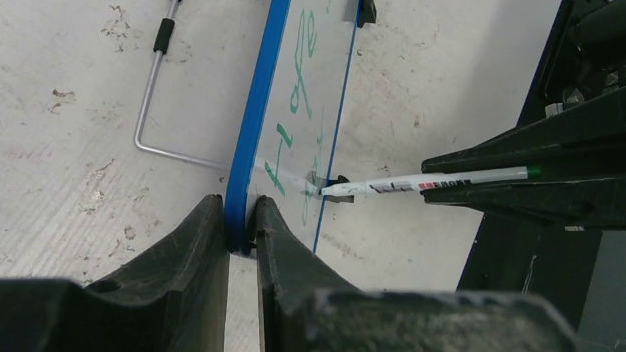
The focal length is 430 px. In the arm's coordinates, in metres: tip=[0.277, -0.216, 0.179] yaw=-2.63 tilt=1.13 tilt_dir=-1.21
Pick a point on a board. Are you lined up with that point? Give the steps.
Board: at (293, 105)
Spot straight below the gripper: (177, 228)
Gap right in the picture ≈ 0.020 m
Gap up in the picture ≈ 0.038 m
Picture right, in the arm's axes = (cos(yaw), sin(yaw)) = (cos(-2.63), sin(-2.63)) = (-0.872, -0.490)
Picture up, in the arm's axes = (-sin(yaw), cos(yaw)) = (0.490, -0.872)
Move = gap right · picture right + gap up · picture up = 0.020 · (-0.872, -0.490) + 0.038 · (0.490, -0.872) = (0.001, -0.043) m
New position = tip + move = (0.277, -0.216) + (0.001, -0.043) = (0.278, -0.259) m
Length of the move = √(0.001² + (-0.043)²) = 0.043 m
Lined up (within 0.02 m)? 0.043 ≥ 0.02, so no
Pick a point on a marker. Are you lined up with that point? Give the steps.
Marker: at (438, 180)
Spot straight below the gripper: (177, 228)
Gap right in the picture ≈ 0.144 m
Gap up in the picture ≈ 0.027 m
Picture right, in the arm's axes = (cos(yaw), sin(yaw)) = (cos(-2.63), sin(-2.63)) = (-0.872, -0.490)
Picture up, in the arm's axes = (-sin(yaw), cos(yaw)) = (0.490, -0.872)
Move = gap right · picture right + gap up · picture up = 0.144 · (-0.872, -0.490) + 0.027 · (0.490, -0.872) = (-0.112, -0.094) m
New position = tip + move = (0.277, -0.216) + (-0.112, -0.094) = (0.165, -0.310) m
Length of the move = √((-0.112)² + (-0.094)²) = 0.146 m
Lined up (within 0.02 m)? 0.146 ≥ 0.02, so no
